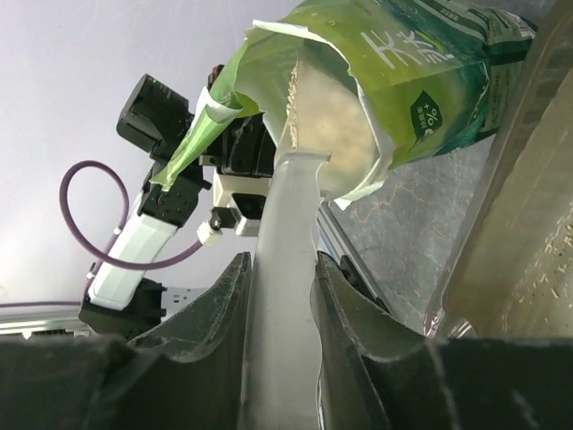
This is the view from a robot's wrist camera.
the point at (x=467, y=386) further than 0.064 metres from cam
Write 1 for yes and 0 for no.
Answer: 0
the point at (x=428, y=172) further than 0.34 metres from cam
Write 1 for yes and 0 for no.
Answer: 1
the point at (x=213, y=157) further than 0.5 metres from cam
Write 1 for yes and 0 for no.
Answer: 0
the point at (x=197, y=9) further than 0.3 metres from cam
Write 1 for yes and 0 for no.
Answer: 1
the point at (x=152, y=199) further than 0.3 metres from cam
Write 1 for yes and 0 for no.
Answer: 1
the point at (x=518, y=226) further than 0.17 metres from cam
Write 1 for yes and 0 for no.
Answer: 1
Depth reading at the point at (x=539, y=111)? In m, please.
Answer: 0.247 metres
